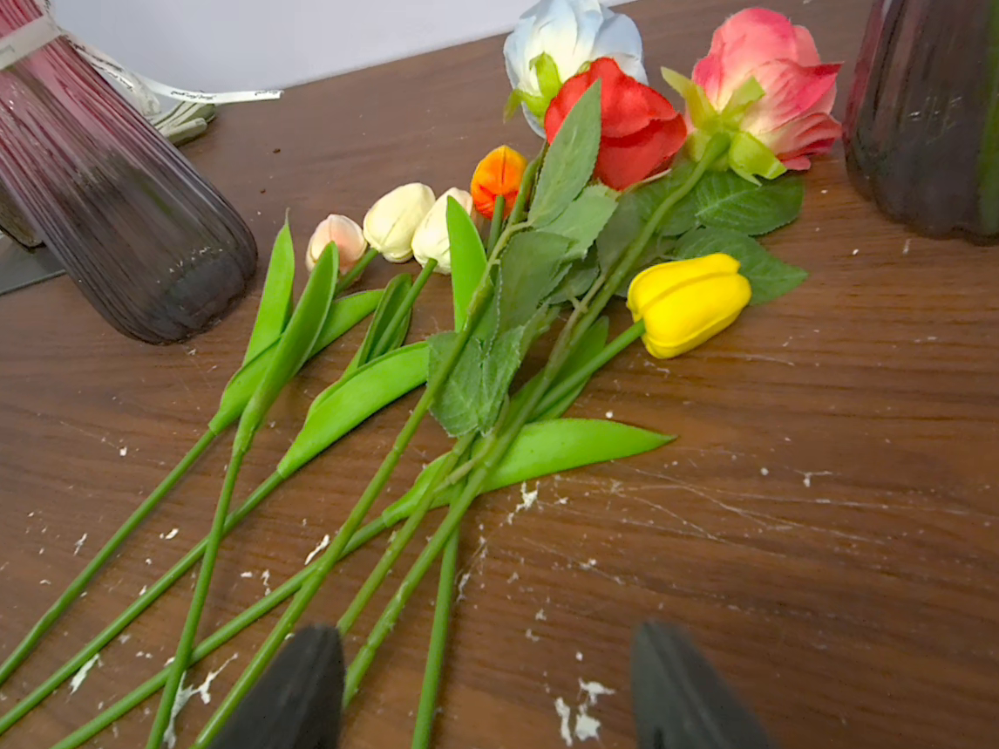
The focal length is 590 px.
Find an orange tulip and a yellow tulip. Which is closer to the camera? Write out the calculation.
Orange tulip: pixel (495, 182), depth ~ 31.5 cm
Yellow tulip: pixel (687, 298), depth ~ 22.2 cm
Depths: 22.2 < 31.5
Closer: yellow tulip
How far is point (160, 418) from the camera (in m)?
0.35
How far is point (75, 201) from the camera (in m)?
0.32
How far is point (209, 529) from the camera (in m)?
0.28
